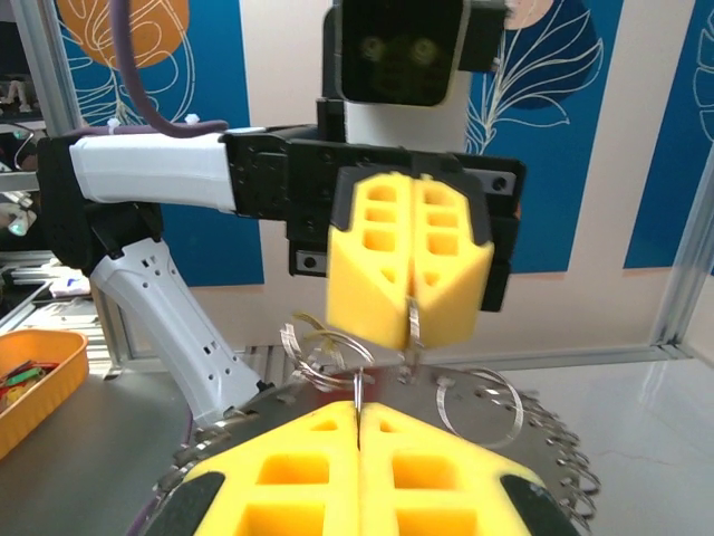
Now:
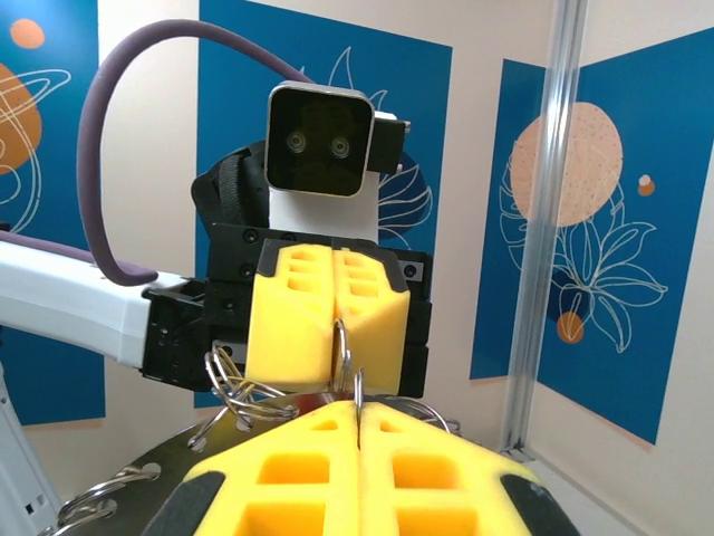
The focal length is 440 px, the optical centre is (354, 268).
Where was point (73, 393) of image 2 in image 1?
[237, 262]
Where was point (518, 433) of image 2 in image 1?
[675, 328]
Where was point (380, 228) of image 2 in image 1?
[533, 97]
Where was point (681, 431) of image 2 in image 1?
out of view
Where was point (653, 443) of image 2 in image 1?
out of view
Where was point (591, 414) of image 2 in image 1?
out of view
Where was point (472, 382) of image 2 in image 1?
[625, 271]
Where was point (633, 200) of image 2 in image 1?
out of view
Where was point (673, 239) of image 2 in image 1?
out of view
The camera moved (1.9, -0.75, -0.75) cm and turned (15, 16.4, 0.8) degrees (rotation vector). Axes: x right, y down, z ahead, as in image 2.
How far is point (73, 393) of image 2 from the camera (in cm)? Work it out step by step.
Match in image 1: (237, 262)
Lens distortion: small
With the camera's turn undone = (237, 262) rotated by (-15, -16.4, -0.8) degrees = (79, 390)
Shift in x = 79 - 73 = 6 px, too small to triangulate
Depth ≈ 61.8 cm
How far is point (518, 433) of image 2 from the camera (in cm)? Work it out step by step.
Match in image 1: (675, 328)
Lens distortion: small
With the camera's turn undone = (675, 328) rotated by (-15, -16.4, -0.8) degrees = (526, 431)
Shift in x = 526 - 518 = 8 px, too small to triangulate
Depth ≈ 93.2 cm
